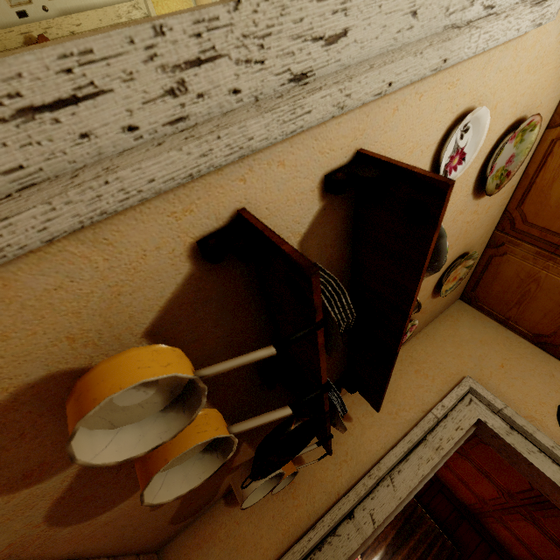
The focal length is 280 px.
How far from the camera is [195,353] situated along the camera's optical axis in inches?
34.7

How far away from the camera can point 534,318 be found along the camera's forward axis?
2.07 meters

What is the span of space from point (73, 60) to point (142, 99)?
3.6 inches

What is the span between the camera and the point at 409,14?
64 centimetres

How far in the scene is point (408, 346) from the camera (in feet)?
7.61

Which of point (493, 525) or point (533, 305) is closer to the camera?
point (533, 305)

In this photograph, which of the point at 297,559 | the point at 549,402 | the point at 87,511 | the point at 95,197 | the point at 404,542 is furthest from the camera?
the point at 404,542

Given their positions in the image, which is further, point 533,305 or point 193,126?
point 533,305

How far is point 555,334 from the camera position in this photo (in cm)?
200

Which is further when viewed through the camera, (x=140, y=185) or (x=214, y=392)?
(x=214, y=392)

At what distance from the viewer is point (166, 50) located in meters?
0.43

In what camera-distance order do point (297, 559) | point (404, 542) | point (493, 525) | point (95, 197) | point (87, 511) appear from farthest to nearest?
point (404, 542), point (493, 525), point (297, 559), point (87, 511), point (95, 197)

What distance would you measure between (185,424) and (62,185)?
20.7 inches

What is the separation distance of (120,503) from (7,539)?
35 cm

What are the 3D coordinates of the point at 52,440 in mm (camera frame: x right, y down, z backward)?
(-603, 427, -744)

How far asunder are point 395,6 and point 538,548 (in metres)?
5.80

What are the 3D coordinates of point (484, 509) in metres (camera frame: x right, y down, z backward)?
(3.06, 3.44, -4.20)

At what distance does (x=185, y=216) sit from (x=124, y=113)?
21 centimetres

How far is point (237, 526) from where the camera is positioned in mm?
1716

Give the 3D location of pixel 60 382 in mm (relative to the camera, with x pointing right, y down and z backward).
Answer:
(-517, 243, -661)

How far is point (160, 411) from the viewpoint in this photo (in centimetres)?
67

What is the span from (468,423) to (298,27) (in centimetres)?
234

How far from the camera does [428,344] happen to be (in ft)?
7.57
